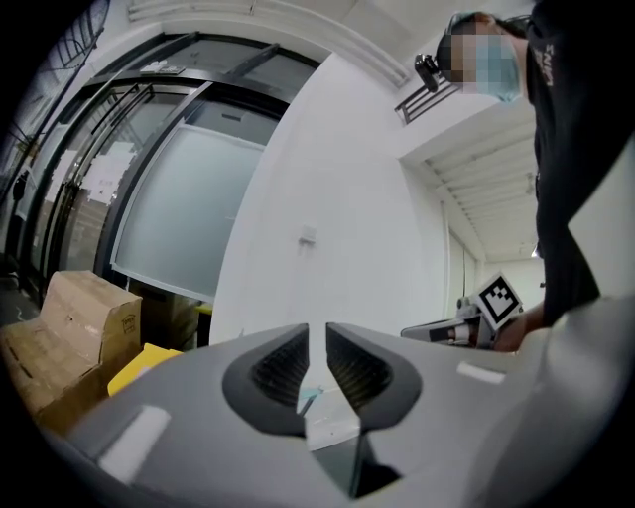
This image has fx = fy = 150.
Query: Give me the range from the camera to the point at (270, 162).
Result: 70.1 cm
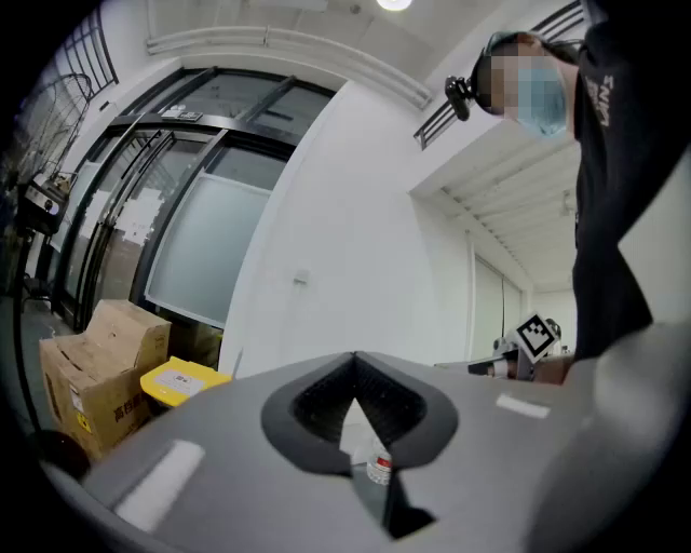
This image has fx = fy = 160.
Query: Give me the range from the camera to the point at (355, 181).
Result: 125.9 cm
